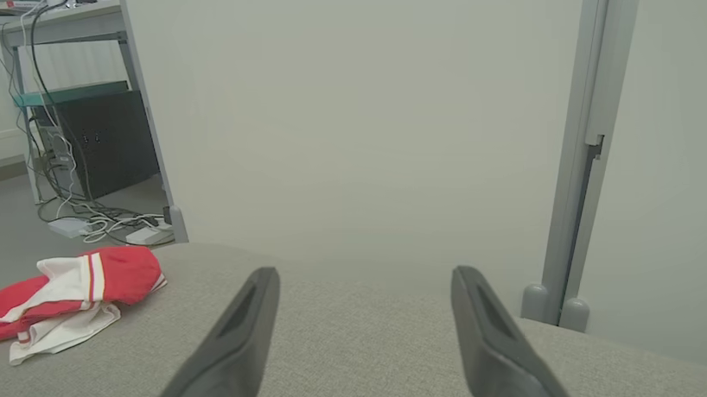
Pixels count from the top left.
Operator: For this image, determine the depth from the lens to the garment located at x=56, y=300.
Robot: The garment located at x=56, y=300 lies at roughly 0.425 metres from the camera.
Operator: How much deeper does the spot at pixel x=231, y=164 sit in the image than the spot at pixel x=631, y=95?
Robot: The extra depth of the spot at pixel x=231, y=164 over the spot at pixel x=631, y=95 is 0.478 metres.
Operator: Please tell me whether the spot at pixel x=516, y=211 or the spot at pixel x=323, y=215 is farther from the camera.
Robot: Ranking the spot at pixel x=516, y=211 and the spot at pixel x=323, y=215 by depth, the farther comes out as the spot at pixel x=323, y=215.
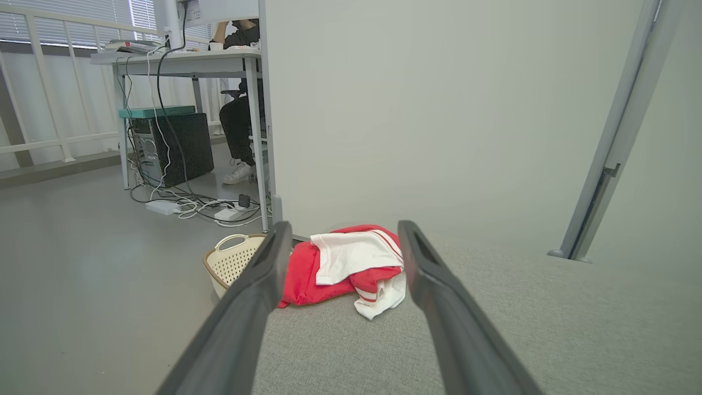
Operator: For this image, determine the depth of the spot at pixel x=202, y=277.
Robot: The spot at pixel x=202, y=277 lies at roughly 1.031 metres from the camera.
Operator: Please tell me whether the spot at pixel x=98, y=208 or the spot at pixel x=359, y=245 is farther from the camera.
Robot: Ranking the spot at pixel x=98, y=208 and the spot at pixel x=359, y=245 by depth, the farther comes out as the spot at pixel x=98, y=208.
